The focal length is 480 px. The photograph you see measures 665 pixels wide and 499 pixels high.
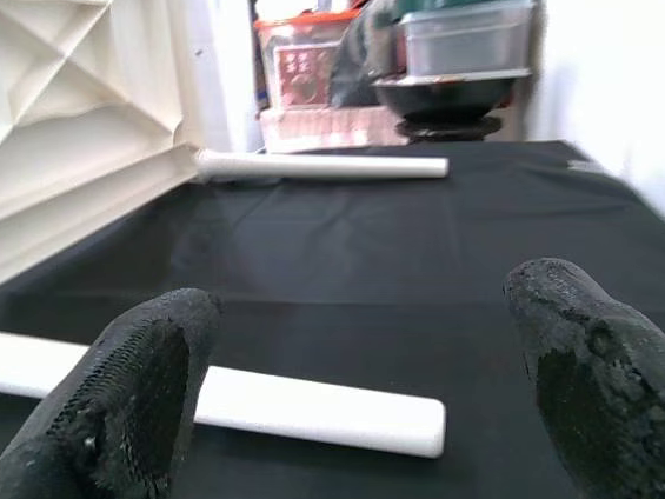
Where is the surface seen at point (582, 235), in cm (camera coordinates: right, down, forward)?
(23.8, -1.3, 46.3)

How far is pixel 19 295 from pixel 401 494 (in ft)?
1.24

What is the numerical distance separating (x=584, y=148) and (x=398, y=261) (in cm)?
49.6

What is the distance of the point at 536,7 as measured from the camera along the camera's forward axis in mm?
1035

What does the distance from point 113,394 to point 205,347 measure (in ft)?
0.09

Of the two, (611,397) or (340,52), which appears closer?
(611,397)

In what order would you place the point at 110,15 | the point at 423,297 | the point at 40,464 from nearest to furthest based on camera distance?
the point at 40,464 < the point at 423,297 < the point at 110,15

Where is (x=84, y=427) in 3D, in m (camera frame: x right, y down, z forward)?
(-0.030, 0.022, 0.058)

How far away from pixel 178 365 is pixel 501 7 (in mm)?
1163

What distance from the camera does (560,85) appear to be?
88.9cm

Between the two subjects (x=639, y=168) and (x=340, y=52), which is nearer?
(x=639, y=168)

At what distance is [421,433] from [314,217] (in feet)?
1.20

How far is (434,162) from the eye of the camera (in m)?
0.69

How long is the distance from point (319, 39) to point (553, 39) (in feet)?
2.56

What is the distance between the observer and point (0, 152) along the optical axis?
407 mm

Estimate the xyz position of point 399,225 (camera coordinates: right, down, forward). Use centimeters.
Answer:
(7.2, -2.6, 52.2)

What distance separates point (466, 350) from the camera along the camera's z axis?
31.2cm

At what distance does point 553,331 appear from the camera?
81 mm

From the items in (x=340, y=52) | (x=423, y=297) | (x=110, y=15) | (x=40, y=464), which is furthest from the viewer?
(x=340, y=52)

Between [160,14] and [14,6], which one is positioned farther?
[160,14]

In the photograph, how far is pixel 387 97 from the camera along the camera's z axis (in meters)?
1.24

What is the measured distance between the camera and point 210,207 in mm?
621

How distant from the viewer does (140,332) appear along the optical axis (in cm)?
7.2
